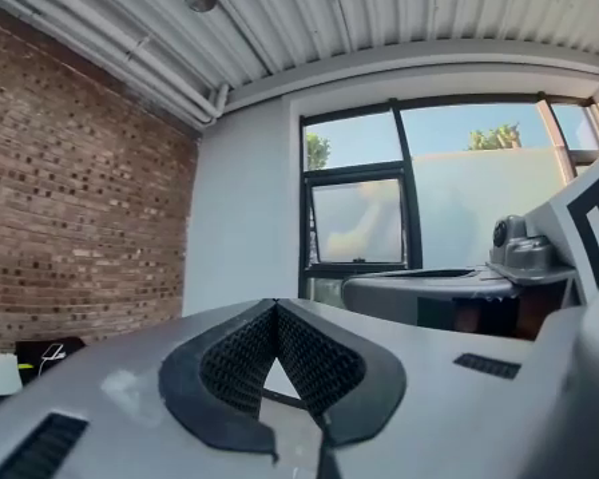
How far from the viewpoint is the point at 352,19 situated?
952 millimetres

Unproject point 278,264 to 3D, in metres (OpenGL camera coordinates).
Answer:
(-0.152, -0.187, -1.519)

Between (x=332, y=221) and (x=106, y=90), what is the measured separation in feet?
7.497

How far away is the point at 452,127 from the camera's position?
1414 mm

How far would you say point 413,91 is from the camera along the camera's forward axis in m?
1.395

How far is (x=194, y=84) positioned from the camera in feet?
4.858

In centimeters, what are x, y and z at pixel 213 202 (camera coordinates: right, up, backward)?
(-81.6, 33.4, -177.4)

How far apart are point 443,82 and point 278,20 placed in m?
1.453

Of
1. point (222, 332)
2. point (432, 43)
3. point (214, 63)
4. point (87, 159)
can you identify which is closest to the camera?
point (222, 332)

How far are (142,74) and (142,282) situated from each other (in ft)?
5.540

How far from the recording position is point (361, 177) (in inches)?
63.52

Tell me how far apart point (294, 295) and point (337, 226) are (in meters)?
0.749

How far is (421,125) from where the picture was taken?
149.8 cm

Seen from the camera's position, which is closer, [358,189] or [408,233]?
[408,233]

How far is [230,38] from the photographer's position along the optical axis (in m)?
1.050

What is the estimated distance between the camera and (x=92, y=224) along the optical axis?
987 millimetres

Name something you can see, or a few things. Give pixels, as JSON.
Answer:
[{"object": "window", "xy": [365, 218]}]

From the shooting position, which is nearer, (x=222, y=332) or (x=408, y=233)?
(x=222, y=332)
